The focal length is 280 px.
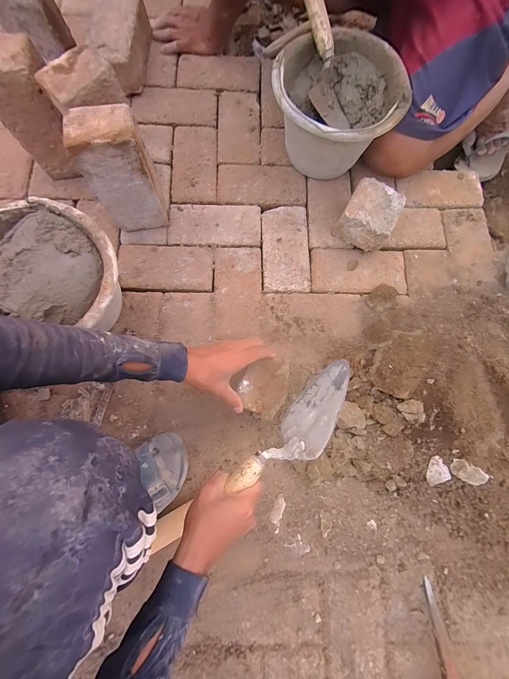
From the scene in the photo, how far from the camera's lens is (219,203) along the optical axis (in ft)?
2.147

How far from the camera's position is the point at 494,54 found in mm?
520

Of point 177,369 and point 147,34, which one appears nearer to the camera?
point 177,369

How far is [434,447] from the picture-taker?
502mm

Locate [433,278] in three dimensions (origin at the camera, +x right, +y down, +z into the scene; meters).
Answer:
(0.401, -0.137, 0.628)

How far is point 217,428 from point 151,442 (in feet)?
0.399

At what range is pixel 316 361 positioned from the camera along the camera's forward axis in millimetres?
576

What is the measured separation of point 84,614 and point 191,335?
1.478 feet

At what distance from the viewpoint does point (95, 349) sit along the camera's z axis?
0.333m

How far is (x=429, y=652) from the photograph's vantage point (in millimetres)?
481

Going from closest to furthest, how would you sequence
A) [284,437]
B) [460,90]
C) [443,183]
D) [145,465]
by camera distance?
[284,437]
[145,465]
[460,90]
[443,183]

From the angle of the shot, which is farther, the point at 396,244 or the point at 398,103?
the point at 396,244

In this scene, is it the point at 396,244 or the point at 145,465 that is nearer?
the point at 145,465

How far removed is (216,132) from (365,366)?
2.165ft

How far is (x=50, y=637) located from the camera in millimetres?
156

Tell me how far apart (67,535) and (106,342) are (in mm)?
238

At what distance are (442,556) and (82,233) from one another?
0.850 metres

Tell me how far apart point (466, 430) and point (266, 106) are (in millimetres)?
849

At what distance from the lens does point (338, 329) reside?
59.5 cm

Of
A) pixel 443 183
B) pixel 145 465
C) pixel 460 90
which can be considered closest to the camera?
pixel 145 465

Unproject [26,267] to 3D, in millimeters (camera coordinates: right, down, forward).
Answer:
(-377, -119, 463)

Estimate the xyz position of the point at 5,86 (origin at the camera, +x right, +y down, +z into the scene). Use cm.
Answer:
(-41.1, -41.7, 46.3)

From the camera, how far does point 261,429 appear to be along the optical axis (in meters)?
0.546
